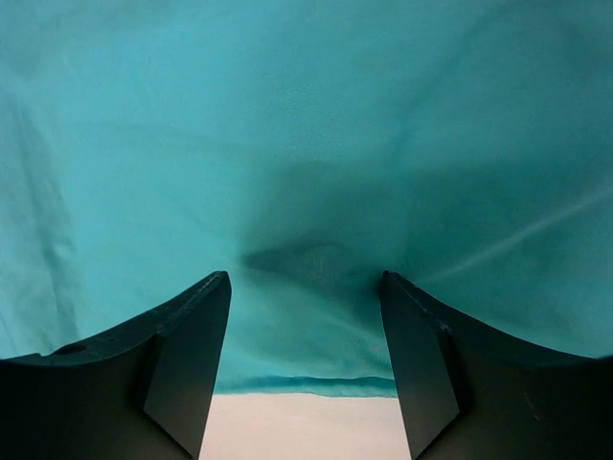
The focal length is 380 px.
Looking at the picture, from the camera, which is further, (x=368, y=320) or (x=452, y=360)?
(x=368, y=320)

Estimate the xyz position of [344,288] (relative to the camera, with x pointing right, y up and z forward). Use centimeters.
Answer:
(1.7, -2.5, 15.3)

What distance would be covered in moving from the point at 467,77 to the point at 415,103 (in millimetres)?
16

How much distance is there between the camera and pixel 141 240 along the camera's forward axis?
16.7 cm

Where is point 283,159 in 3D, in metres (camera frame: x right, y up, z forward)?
(-0.007, 0.025, 0.135)

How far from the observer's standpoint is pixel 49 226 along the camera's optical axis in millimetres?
175

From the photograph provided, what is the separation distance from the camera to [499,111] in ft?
0.36

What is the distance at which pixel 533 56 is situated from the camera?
103 mm

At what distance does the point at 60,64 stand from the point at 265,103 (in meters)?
0.08

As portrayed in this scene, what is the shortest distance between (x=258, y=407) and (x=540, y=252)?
0.15 meters

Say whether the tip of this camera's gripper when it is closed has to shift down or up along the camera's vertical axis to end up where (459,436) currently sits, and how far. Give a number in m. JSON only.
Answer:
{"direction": "down", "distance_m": 0.020}

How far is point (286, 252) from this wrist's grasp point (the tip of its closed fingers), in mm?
13

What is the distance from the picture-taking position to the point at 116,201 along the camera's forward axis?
0.529ft

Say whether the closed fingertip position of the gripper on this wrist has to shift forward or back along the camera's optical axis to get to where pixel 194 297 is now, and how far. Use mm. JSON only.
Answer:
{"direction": "back", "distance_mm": 35}

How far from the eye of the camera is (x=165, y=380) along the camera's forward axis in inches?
3.35

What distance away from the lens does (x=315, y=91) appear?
0.12 m

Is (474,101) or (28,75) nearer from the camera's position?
(474,101)

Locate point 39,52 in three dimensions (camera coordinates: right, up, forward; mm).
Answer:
(-100, 67, 141)

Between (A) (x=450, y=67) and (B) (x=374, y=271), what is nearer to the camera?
(A) (x=450, y=67)

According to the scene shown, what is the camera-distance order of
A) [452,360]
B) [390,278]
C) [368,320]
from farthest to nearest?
[368,320] > [390,278] > [452,360]

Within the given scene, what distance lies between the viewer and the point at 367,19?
0.11 metres

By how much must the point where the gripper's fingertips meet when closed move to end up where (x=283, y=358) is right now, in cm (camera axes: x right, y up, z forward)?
(-0.9, -4.0, 2.6)

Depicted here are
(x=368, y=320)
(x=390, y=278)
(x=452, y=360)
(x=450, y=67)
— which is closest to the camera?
(x=452, y=360)

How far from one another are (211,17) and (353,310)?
0.12 m

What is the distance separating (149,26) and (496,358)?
0.14 metres

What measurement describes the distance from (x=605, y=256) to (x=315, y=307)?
0.338 feet

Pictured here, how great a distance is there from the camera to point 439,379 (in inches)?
3.26
